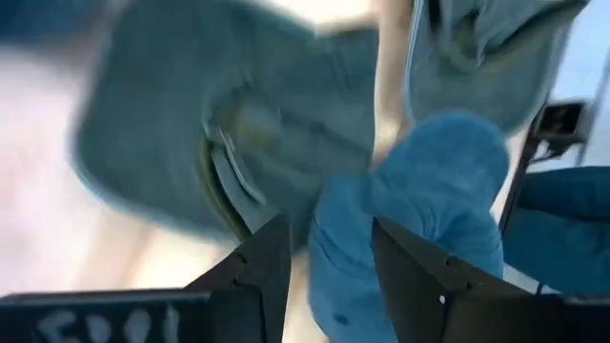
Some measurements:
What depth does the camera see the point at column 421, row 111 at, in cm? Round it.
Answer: 30 cm.
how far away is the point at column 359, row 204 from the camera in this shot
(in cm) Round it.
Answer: 24 cm.
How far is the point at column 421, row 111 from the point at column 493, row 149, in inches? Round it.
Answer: 3 in.
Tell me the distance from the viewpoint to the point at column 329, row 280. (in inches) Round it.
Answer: 9 in.
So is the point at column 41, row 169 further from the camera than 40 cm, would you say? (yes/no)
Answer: No.
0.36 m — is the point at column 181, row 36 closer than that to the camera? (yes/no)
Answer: Yes.
